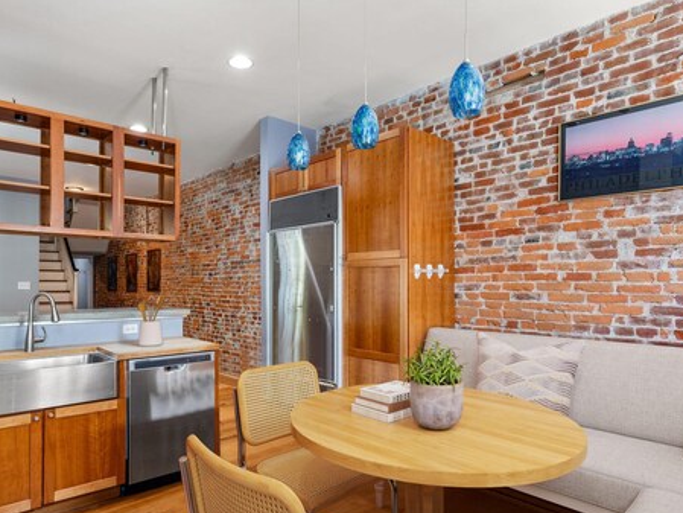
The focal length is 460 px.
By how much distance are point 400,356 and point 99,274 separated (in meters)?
9.74

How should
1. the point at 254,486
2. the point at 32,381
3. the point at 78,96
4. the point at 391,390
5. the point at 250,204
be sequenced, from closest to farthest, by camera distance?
the point at 254,486
the point at 391,390
the point at 32,381
the point at 78,96
the point at 250,204

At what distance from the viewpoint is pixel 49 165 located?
9.21 feet

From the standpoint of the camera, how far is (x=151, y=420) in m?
2.59

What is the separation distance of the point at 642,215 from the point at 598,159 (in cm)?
41

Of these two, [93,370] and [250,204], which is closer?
[93,370]

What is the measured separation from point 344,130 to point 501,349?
250 cm

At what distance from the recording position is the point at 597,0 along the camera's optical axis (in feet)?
9.04

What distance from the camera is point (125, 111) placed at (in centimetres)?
408

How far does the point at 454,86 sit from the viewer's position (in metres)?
1.84

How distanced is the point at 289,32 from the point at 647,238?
2.37m

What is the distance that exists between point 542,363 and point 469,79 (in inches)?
64.4

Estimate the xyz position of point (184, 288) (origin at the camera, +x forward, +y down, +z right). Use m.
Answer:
(6.54, 0.47, -2.31)

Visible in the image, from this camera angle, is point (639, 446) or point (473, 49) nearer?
point (639, 446)

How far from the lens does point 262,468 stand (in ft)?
6.20

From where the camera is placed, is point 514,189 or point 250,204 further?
point 250,204

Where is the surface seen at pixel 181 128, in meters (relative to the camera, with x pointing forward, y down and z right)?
(4.55, -1.28, -1.62)

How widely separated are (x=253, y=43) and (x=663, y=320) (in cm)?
289

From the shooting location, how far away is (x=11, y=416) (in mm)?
2108

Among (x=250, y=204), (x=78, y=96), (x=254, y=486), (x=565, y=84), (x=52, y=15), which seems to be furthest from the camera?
(x=250, y=204)

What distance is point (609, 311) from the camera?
2.84m

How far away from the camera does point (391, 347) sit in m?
3.26

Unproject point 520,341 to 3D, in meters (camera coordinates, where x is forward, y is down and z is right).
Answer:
(2.91, 0.52, 1.06)
